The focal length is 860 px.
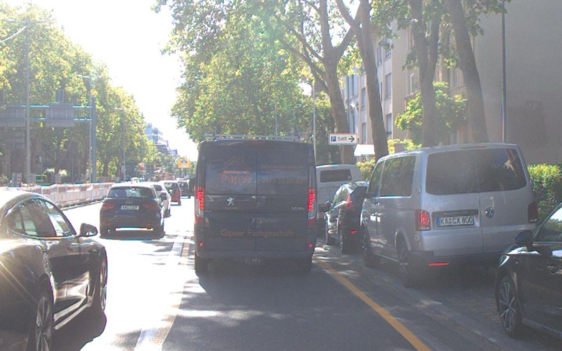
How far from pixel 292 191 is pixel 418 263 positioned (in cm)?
271

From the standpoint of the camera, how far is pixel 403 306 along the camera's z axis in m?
10.6

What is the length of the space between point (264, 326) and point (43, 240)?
271 centimetres

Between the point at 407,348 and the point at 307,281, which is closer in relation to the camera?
the point at 407,348

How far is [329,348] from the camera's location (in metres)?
8.06

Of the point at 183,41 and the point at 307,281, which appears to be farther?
the point at 183,41

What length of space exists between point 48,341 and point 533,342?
4.50 metres

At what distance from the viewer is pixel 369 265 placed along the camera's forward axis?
609 inches

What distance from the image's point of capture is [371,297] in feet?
37.9

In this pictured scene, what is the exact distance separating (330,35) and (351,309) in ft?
103

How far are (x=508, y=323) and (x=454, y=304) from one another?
6.12 feet

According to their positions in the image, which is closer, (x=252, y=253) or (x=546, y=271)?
(x=546, y=271)

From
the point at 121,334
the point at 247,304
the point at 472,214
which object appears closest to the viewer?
the point at 121,334

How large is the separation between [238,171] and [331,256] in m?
4.62

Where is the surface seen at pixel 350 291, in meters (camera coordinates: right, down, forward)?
(0.99, 1.57, 12.15)

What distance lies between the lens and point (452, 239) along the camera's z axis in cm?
1174

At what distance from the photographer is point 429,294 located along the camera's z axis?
11.5 metres

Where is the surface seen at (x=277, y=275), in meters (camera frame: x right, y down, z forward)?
(-0.05, 1.56, 14.10)

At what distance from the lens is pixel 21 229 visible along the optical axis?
22.8ft

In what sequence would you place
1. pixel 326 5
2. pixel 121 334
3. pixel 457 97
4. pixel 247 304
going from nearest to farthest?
pixel 121 334 < pixel 247 304 < pixel 326 5 < pixel 457 97

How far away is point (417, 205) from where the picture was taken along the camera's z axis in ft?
38.6

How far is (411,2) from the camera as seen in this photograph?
25.0 m

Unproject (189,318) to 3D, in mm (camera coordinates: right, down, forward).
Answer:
(-1032, 1543, 9748)
